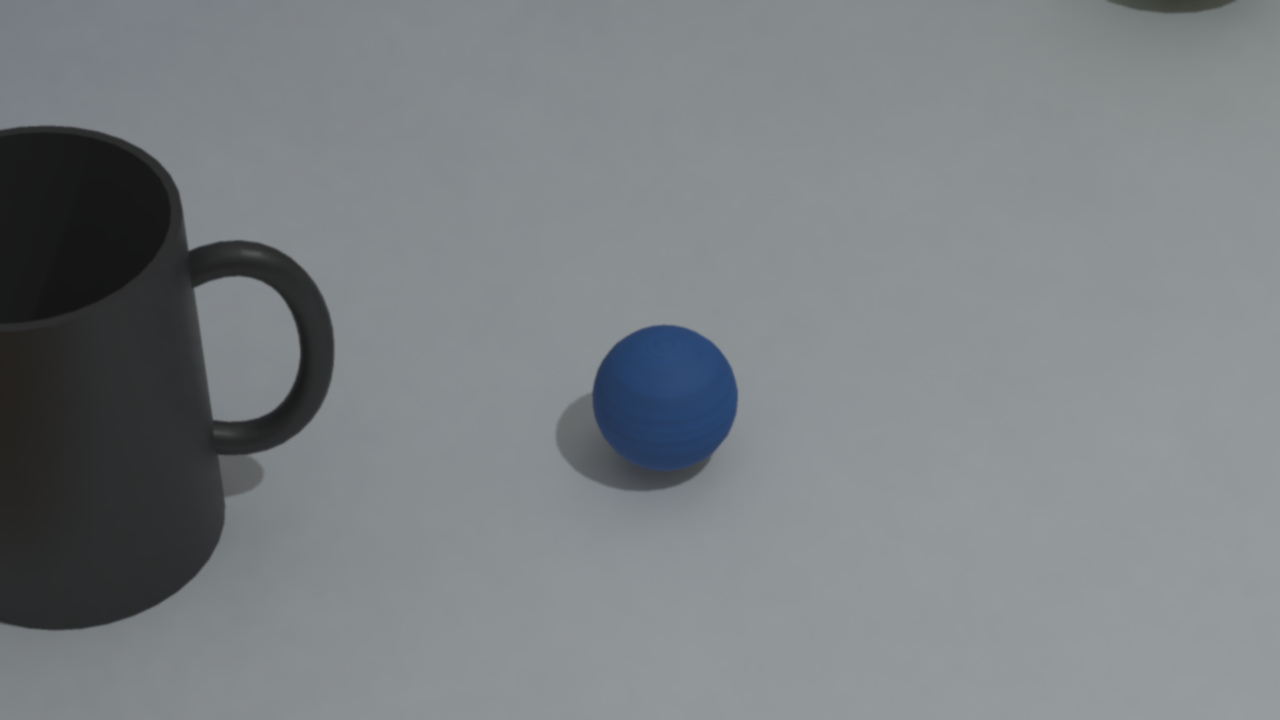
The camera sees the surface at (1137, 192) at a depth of 0.992 m.
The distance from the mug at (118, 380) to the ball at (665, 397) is 0.160 m.
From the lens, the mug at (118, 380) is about 0.802 m away.
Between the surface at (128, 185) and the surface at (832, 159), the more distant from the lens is the surface at (832, 159).
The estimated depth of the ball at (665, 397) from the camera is 0.870 m.
